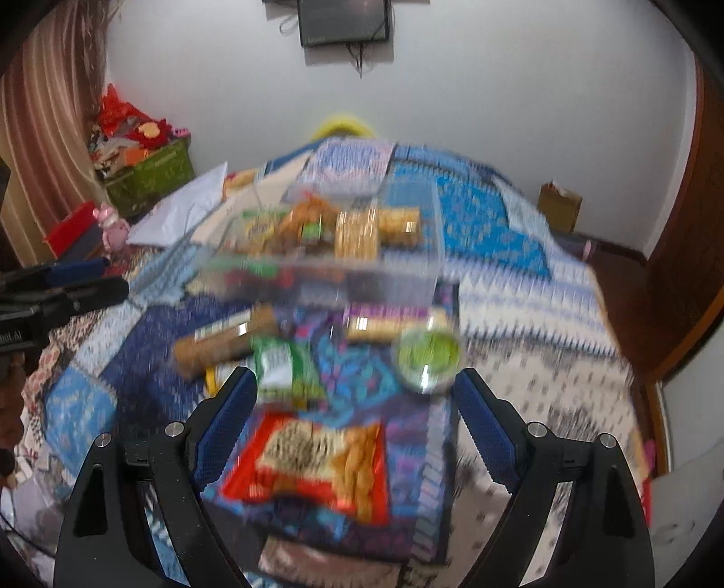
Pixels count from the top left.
camera depth of the spot at pixel (x=164, y=395): 21.8cm
direct distance the spot at pixel (x=315, y=87)–the spot at pixel (x=369, y=220): 127.5cm
dist the spot at pixel (x=216, y=297) to the spot at pixel (x=331, y=483): 26.9cm
the spot at pixel (x=331, y=483) depth: 12.8cm
distance from camera to the spot at pixel (x=283, y=236): 29.1cm
the spot at pixel (x=534, y=435) distance from the spot at pixel (x=164, y=395): 29.1cm
the spot at pixel (x=534, y=435) distance from viewpoint: 6.4cm
